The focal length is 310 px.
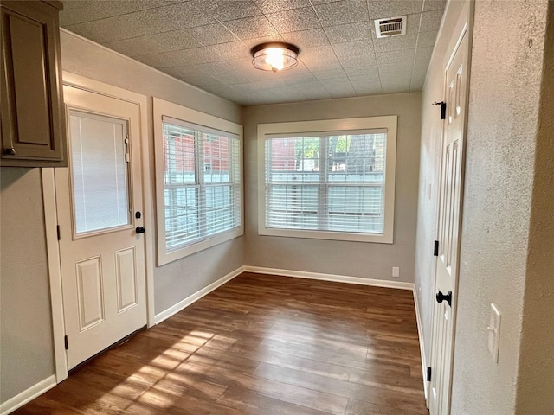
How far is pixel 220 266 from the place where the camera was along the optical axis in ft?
13.8

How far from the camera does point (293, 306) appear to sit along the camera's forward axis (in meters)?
3.54

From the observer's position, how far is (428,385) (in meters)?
2.04

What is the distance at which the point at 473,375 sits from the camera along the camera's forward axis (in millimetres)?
957

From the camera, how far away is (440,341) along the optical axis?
1688mm

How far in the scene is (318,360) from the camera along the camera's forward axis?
250 cm

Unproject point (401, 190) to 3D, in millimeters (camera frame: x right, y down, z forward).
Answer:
(1566, -213, 3955)

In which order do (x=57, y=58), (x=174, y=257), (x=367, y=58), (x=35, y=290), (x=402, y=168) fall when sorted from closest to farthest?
(x=57, y=58) → (x=35, y=290) → (x=367, y=58) → (x=174, y=257) → (x=402, y=168)

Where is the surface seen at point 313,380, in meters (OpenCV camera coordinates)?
(0.26, 1.24, 2.25)

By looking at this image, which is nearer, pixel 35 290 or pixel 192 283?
pixel 35 290

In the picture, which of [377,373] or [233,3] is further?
[377,373]

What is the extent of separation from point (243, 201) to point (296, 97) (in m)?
1.67

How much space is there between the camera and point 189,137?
137 inches

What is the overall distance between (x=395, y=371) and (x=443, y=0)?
96.8 inches

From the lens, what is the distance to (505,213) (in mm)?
721

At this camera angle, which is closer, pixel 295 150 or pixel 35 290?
pixel 35 290

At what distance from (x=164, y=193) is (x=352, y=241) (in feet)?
8.12

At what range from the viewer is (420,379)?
224cm

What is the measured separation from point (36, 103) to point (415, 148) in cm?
368

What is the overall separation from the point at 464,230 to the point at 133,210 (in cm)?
255

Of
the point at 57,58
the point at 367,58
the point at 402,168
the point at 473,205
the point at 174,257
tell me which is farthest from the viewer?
the point at 402,168

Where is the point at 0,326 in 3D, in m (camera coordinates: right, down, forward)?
(-1.65, 0.71, 1.87)

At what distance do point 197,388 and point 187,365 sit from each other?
12.2 inches
